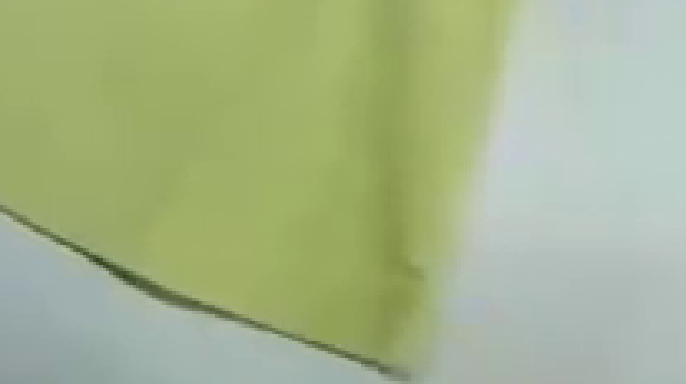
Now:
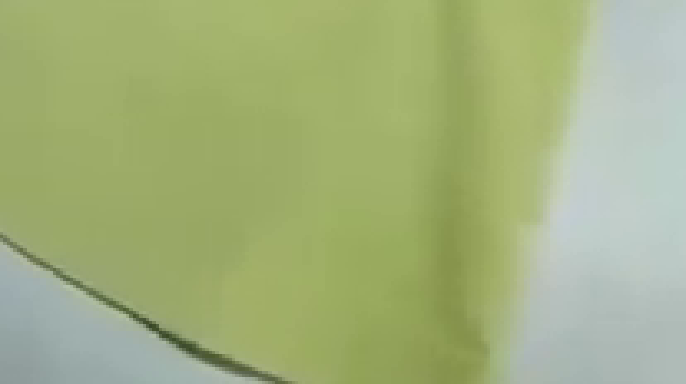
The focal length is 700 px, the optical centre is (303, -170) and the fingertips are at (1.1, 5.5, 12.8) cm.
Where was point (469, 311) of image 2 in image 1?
[405, 244]
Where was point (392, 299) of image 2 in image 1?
[330, 232]
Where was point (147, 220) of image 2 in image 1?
[97, 159]
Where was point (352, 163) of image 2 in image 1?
[292, 96]
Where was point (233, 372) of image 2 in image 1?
[176, 304]
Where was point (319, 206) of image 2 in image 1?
[259, 139]
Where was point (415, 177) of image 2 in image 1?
[355, 110]
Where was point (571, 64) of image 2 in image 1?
out of view
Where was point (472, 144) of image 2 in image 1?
[410, 74]
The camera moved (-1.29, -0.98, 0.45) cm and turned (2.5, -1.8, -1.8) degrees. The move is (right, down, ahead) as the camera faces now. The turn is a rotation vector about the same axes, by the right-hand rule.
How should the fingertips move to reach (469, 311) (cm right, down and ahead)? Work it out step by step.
Match in image 1: (405, 244)
Lens distortion: too large to triangulate
Depth ≈ 13.5 cm
Right of the camera ≈ 3.9 cm
Down from the camera ≈ 11.5 cm
From the fingertips = (right, down, depth) − fingertips = (3.9, 11.5, 13.5) − (1.1, 5.5, 12.8) = (2.8, 6.0, 0.7) cm
Between the fingers? no
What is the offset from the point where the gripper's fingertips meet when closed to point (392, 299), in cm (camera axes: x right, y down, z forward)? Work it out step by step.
Match in image 1: (330, 232)
Lens distortion: too large to triangulate
Depth ≈ 14.3 cm
Right of the camera ≈ 2.2 cm
Down from the camera ≈ 11.5 cm
From the fingertips = (right, down, depth) − fingertips = (2.2, 11.5, 14.3) − (1.1, 5.5, 12.8) = (1.1, 6.0, 1.5) cm
Between the fingers? no
